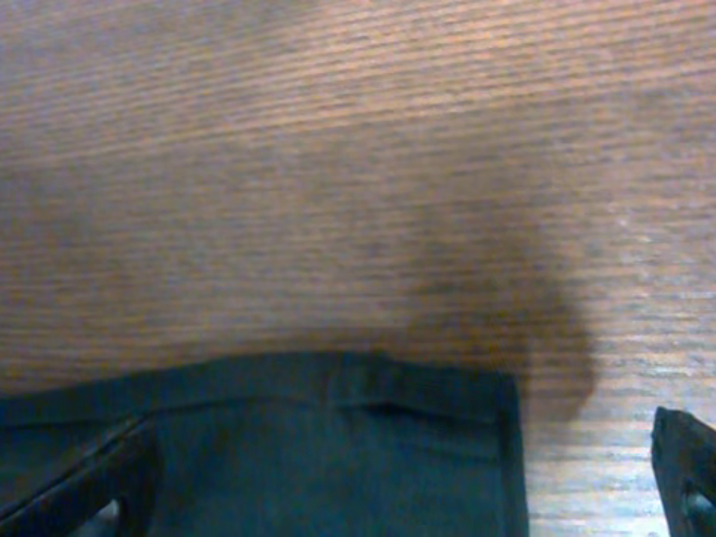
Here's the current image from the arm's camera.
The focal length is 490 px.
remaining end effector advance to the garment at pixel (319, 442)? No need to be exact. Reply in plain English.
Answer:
The forward offset of the garment at pixel (319, 442) from the gripper's fingertips along the tool axis is 0.03 meters.
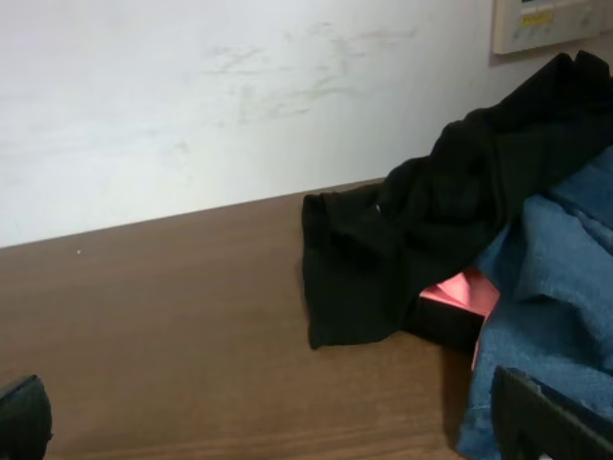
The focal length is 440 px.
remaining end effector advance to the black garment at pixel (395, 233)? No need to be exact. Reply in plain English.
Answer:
The forward offset of the black garment at pixel (395, 233) from the gripper's fingertips along the tool axis is 0.25 meters.
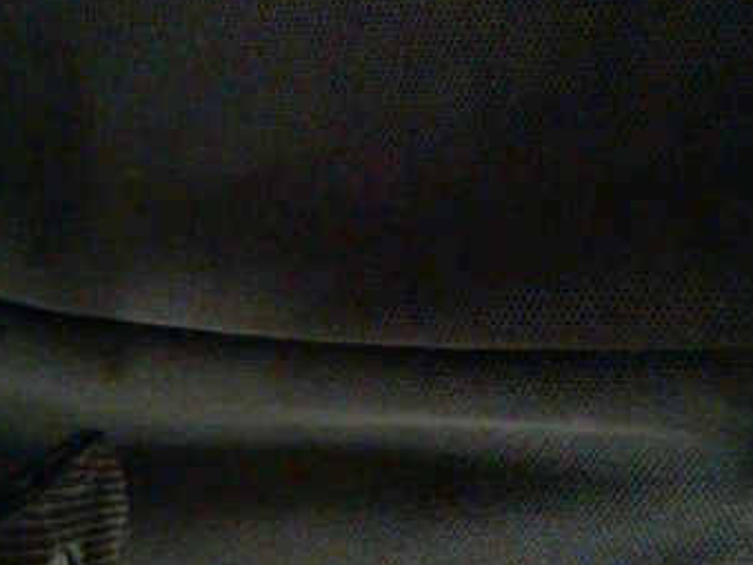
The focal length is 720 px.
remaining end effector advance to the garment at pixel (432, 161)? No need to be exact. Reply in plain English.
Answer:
The forward offset of the garment at pixel (432, 161) from the gripper's fingertips along the tool axis is 0.02 meters.
